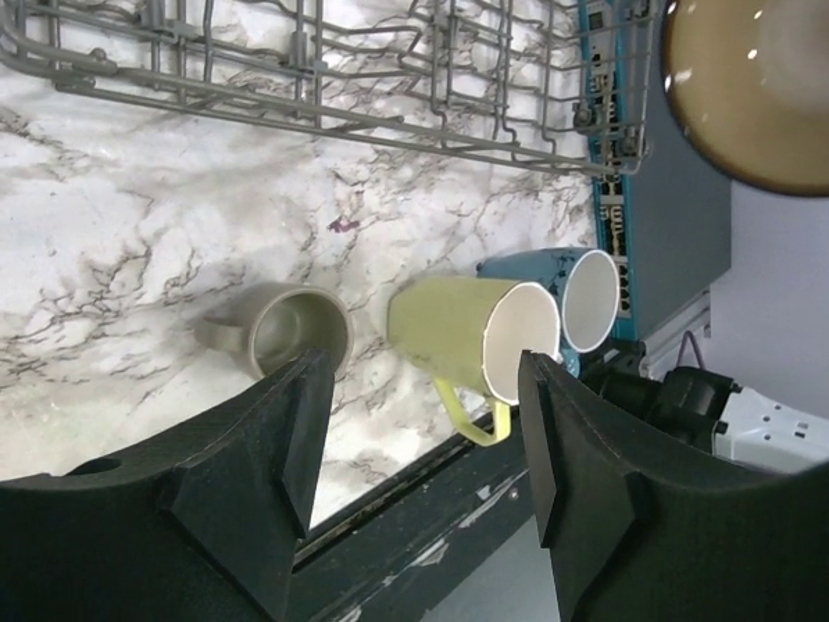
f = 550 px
If the blue mug @ (578, 275) were pushed a little toward the left edge of the frame, would it get farther from the centre?
no
If I poke the right side of the grey-beige mug @ (279, 320), as seen in the image, does it move closer to the blue mug @ (578, 275)?
no
Which vertical line of a 3x3 composition grid lies closer to the grey-beige mug @ (279, 320): left or right?
left
